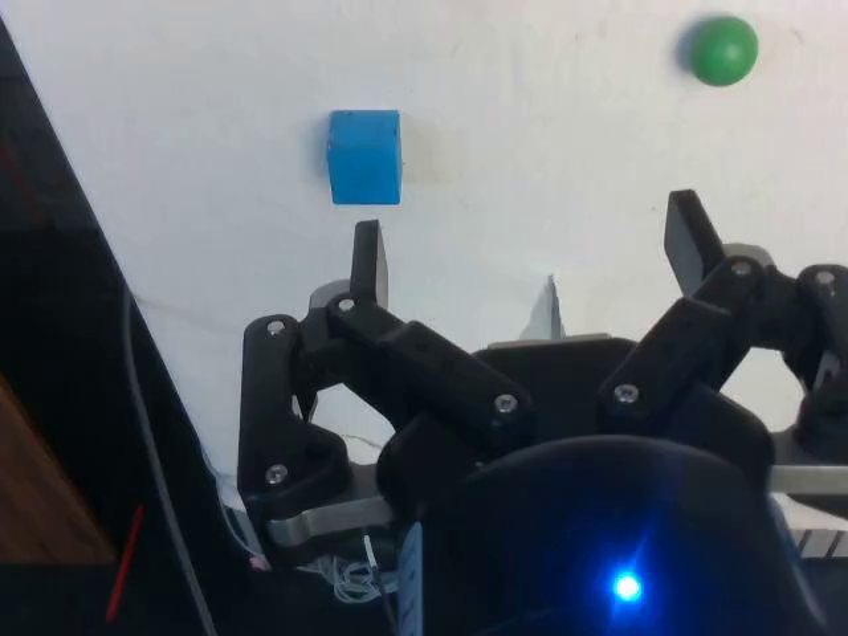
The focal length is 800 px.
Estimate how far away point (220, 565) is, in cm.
112.5
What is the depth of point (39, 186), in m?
1.634
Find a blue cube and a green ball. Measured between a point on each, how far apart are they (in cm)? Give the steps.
Blue cube: at (363, 157), depth ~ 55.7 cm
Green ball: at (721, 51), depth ~ 51.9 cm
Difference in the image plane ~ 23.9 cm
Depth difference = 55.7 - 51.9 = 3.8 cm
Total distance = sqrt(difference in the image plane**2 + depth difference**2) = sqrt(23.9**2 + 3.8**2) = 24.2 cm
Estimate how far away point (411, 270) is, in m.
0.704
